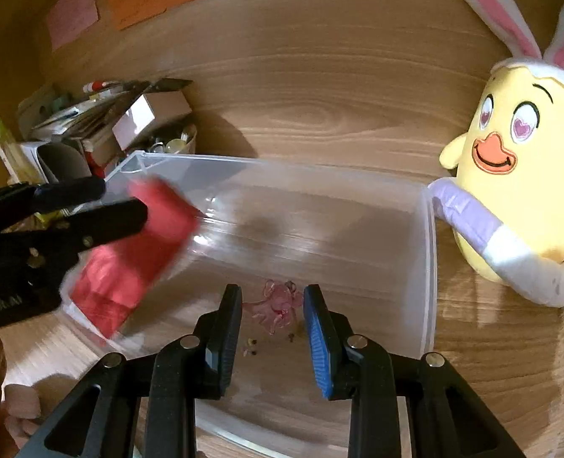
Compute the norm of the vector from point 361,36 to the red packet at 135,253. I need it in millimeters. approx 256 mm
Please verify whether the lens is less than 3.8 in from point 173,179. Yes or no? no
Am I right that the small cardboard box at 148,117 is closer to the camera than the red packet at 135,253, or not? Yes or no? no
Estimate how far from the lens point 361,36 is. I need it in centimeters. It's 18.3 cm away.
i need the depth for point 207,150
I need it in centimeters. Point 207,150 sits about 32.9 cm away.
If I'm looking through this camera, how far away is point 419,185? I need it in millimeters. It's about 149 mm away.
